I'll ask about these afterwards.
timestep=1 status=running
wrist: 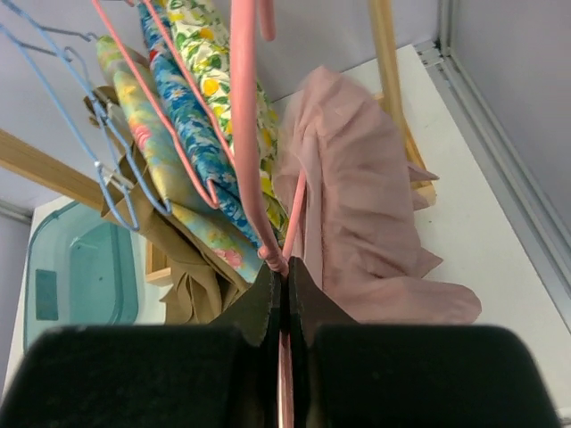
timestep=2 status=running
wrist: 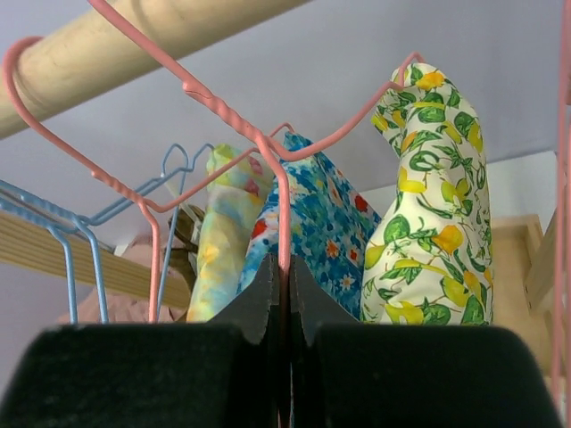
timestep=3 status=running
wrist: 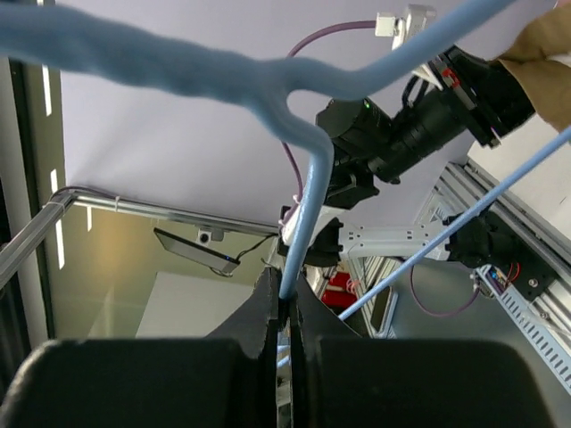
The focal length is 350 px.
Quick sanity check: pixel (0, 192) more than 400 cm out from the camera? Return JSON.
{"value": false}
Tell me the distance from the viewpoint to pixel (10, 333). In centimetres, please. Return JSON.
{"value_cm": 305.9}
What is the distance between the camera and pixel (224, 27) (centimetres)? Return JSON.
{"value_cm": 69.2}
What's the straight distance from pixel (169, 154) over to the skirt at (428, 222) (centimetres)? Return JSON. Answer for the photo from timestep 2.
{"value_cm": 58.9}
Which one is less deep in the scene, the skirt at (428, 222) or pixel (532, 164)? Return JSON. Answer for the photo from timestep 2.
{"value": "skirt at (428, 222)"}
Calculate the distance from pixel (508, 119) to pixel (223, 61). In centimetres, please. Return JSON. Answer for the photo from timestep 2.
{"value_cm": 47.9}
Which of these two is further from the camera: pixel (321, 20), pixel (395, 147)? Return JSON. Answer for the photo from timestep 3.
{"value": "pixel (321, 20)"}
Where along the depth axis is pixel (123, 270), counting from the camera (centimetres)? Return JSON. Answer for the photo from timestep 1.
{"value_cm": 77.8}
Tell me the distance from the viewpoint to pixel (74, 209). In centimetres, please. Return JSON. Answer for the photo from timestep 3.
{"value_cm": 276.3}
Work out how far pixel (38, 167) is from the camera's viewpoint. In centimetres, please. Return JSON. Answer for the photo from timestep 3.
{"value_cm": 251.7}
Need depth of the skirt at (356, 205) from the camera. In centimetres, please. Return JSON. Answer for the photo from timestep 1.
{"value_cm": 23.2}
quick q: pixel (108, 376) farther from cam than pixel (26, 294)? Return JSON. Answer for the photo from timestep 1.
{"value": false}
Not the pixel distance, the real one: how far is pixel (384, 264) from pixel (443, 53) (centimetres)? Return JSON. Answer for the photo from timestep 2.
{"value_cm": 42.0}
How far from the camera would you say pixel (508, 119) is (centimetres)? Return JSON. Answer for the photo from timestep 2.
{"value_cm": 58.5}
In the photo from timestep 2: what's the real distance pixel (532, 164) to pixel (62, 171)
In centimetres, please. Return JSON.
{"value_cm": 95.3}
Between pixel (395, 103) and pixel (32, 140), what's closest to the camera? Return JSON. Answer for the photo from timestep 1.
{"value": "pixel (395, 103)"}
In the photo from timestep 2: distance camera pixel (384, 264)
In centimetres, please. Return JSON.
{"value_cm": 21.2}
